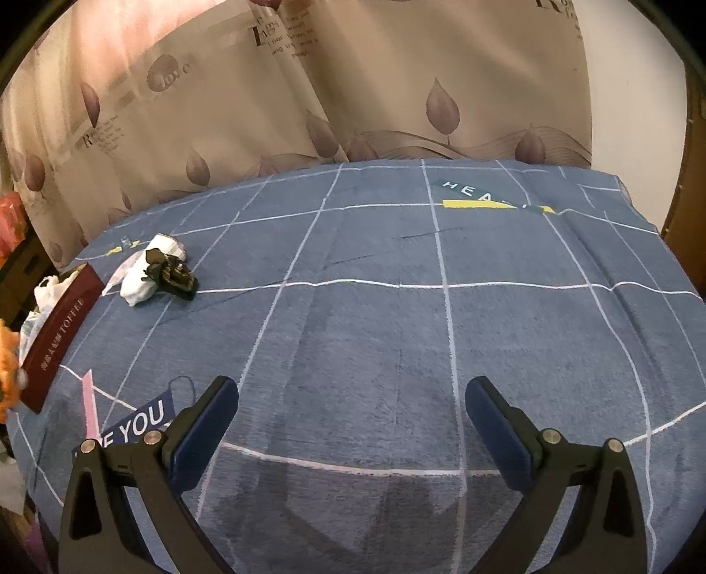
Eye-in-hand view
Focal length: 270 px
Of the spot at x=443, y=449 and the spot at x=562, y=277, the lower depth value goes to the spot at x=443, y=449.
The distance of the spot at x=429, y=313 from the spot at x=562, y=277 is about one hundred twenty-one millimetres.
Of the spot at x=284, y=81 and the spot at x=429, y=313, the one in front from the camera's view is the spot at x=429, y=313.
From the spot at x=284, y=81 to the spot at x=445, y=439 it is four hundred fifty-seven millimetres.
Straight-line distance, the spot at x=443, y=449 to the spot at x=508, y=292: one hundred eighteen millimetres.
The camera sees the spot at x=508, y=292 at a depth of one hundred sixty-nine millimetres.
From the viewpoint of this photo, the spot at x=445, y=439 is one hundred eleven millimetres away.
